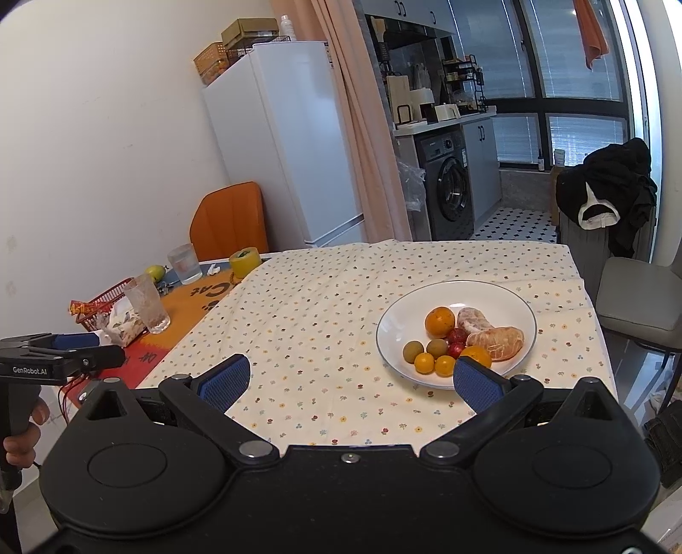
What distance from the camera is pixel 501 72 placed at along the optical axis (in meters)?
2.095

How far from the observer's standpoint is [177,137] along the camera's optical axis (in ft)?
4.113

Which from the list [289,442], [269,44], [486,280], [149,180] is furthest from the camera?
[149,180]

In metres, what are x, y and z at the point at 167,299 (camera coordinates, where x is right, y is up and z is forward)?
(-0.508, -0.049, 0.780)

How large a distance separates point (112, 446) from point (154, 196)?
1.538m

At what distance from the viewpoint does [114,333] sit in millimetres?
581

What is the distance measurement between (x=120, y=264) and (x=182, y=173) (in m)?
0.524

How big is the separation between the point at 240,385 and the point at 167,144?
1.552m

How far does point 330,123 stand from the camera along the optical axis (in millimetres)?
1228

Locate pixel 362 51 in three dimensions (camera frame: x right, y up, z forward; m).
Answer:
(0.055, 1.047, 1.166)

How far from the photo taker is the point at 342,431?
327mm

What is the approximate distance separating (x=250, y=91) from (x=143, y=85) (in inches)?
24.20

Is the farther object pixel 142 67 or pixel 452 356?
pixel 142 67

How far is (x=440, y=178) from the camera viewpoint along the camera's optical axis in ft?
6.015

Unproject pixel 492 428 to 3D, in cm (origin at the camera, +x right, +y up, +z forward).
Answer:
(3.2, -3.3, 6.2)

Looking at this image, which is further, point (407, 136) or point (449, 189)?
point (449, 189)

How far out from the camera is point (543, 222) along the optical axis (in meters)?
2.225

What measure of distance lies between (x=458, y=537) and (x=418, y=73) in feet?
9.885

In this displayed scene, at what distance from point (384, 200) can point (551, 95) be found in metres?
1.936

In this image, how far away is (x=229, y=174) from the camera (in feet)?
4.739

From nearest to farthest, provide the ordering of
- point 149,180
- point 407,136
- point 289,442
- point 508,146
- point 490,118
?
point 289,442, point 149,180, point 407,136, point 490,118, point 508,146

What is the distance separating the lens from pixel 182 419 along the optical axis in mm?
67

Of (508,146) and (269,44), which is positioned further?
(508,146)
